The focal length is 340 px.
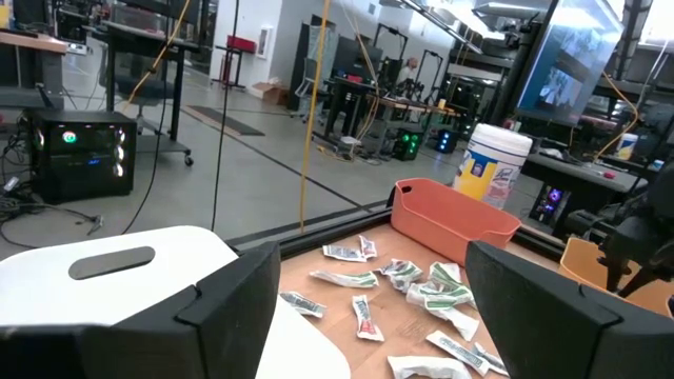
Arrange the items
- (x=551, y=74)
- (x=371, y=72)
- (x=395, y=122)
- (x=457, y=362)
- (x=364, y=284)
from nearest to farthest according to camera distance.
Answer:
1. (x=457, y=362)
2. (x=364, y=284)
3. (x=551, y=74)
4. (x=371, y=72)
5. (x=395, y=122)

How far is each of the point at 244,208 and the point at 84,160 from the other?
90.5 cm

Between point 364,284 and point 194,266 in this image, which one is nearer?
point 194,266

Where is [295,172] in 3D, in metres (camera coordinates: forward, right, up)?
(3.172, -0.412, 0.195)

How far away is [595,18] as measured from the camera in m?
1.104

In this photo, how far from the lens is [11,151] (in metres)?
1.895

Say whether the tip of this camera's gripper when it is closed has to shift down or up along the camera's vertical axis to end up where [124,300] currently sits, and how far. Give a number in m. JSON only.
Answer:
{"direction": "down", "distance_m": 0.054}

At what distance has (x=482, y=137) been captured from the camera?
614mm

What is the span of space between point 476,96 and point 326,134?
2077 mm

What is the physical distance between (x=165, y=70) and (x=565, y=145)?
2515mm

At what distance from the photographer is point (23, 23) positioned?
191.1 centimetres

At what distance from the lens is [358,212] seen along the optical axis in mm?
2691

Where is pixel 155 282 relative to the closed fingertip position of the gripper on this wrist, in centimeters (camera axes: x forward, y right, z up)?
(13.5, -14.3, -4.6)

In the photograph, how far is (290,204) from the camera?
248.6cm

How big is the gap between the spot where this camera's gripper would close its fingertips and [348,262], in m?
0.348

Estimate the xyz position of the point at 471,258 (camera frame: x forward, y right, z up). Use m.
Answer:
(0.104, 0.040, -0.020)

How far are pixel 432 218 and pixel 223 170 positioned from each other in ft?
7.836

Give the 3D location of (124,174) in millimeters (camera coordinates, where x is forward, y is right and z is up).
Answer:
(1967, -1250, 110)

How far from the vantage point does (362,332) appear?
1.092 feet

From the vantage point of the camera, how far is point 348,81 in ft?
13.377

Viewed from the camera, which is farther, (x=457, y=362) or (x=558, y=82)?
(x=558, y=82)

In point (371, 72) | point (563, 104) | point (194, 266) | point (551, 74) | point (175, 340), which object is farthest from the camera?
point (371, 72)

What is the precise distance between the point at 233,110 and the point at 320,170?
2.267 m

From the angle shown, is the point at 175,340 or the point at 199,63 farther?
the point at 199,63

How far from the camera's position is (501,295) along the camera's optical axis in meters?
0.086

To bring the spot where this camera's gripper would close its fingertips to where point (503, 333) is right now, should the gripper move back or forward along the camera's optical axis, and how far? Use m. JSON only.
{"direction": "back", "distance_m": 0.024}

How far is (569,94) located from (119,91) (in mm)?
2649
